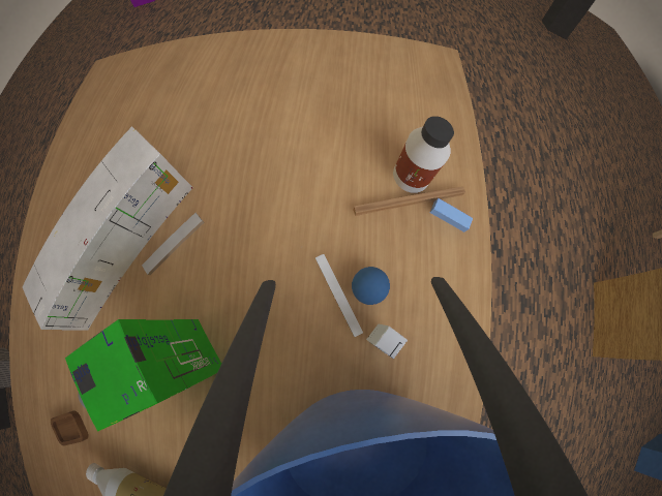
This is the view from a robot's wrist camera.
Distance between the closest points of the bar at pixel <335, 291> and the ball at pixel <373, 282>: 12 mm
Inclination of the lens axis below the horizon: 77°
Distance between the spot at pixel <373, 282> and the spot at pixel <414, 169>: 127 mm
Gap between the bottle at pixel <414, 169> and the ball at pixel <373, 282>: 107 mm
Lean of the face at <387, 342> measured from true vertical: 90°
